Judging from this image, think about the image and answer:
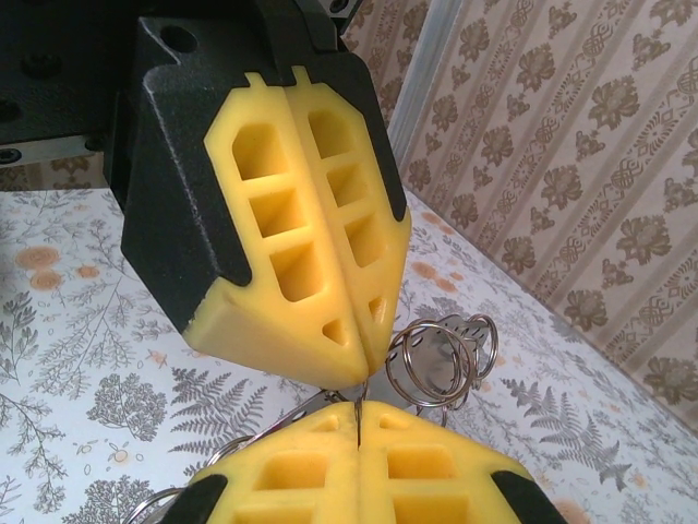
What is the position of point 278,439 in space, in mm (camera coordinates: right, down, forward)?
(-13, 31, 74)

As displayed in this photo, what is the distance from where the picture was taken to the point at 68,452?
0.319 meters

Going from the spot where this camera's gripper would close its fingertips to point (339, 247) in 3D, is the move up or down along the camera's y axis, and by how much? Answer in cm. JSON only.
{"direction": "up", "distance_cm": 3.9}

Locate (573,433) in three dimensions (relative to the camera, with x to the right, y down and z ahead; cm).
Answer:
(25.0, 19.5, 47.8)

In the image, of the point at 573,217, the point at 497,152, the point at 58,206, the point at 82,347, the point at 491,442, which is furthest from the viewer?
the point at 497,152

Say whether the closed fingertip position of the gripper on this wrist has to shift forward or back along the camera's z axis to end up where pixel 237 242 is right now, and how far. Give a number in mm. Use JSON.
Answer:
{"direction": "back", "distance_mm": 21}

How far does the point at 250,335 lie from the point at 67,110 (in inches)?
2.46

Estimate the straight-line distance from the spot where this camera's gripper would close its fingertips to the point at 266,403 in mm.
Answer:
332

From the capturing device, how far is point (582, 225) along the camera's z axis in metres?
0.653

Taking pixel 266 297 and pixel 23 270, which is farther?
pixel 23 270

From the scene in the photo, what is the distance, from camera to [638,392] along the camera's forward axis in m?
0.570

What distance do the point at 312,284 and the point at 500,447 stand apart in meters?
0.427

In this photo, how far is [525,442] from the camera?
0.449 m

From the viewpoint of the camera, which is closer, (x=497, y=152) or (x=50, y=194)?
(x=50, y=194)

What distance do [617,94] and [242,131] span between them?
0.681 meters

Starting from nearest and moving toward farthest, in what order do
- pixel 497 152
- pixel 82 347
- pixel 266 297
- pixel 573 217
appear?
1. pixel 266 297
2. pixel 82 347
3. pixel 573 217
4. pixel 497 152

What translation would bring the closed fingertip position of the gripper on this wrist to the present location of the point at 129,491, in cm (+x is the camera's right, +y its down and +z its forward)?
(-16.5, 13.4, 21.7)

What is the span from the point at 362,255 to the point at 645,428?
1.932 feet

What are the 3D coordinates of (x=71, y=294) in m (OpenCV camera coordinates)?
(-0.290, 0.034, 0.435)

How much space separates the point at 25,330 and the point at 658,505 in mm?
645

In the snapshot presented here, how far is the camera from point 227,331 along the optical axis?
0.082 m

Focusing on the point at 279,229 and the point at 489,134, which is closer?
the point at 279,229

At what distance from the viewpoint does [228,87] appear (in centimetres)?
7.4

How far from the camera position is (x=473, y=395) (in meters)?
0.481

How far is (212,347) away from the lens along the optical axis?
91 millimetres

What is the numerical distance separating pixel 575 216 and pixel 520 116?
0.633 feet

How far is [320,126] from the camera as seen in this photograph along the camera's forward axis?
0.091 meters
